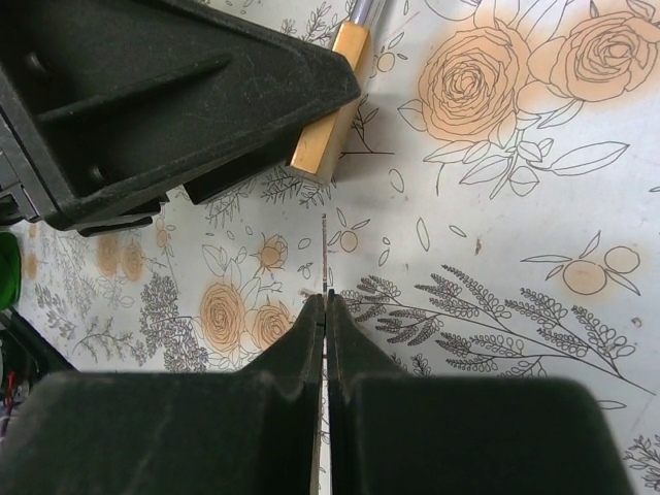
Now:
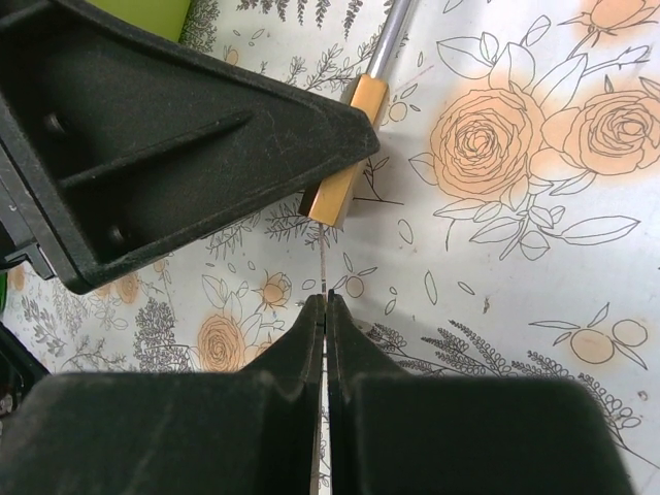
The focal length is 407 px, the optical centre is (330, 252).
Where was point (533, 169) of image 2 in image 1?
[520, 104]
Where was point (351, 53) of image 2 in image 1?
[339, 9]
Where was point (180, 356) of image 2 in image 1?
[184, 327]
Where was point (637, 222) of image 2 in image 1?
[626, 146]
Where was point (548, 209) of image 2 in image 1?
[536, 143]
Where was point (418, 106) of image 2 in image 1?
[405, 55]
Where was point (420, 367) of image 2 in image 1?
[415, 315]
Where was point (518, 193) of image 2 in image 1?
[506, 130]
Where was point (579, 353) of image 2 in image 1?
[571, 285]
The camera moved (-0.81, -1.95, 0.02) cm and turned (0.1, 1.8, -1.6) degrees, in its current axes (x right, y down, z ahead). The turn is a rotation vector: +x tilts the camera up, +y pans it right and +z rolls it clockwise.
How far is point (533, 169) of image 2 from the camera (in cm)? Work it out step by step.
In image 1: (520, 104)
Lens distortion: small
Corrected for the turn = (520, 104) rotated by (-0.1, -1.8, 1.6) degrees = (508, 112)
Shift in y = 112 - 169 = -57 px
Pixels from centre = 112 - 252 = -140 px
Depth = (focal length × move down - pixels from centre × move ahead) / shift = (407 × (-1.95) - (-140) × 0.02) / (-57) = (-793.65 - (-2.8)) / (-57) = -790.85 / (-57) = 13.9 cm
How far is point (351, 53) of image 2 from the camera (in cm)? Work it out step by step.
In image 1: (339, 9)
Lens distortion: small
Corrected for the turn = (339, 9) rotated by (-0.1, -1.8, 1.6) degrees = (333, 10)
Shift in y = 10 - 53 = -43 px
Pixels from centre = 10 - 252 = -242 px
Depth = (focal length × move down - pixels from centre × move ahead) / shift = (407 × (-1.95) - (-242) × 0.02) / (-43) = (-793.65 - (-4.84)) / (-43) = -788.81 / (-43) = 18.3 cm
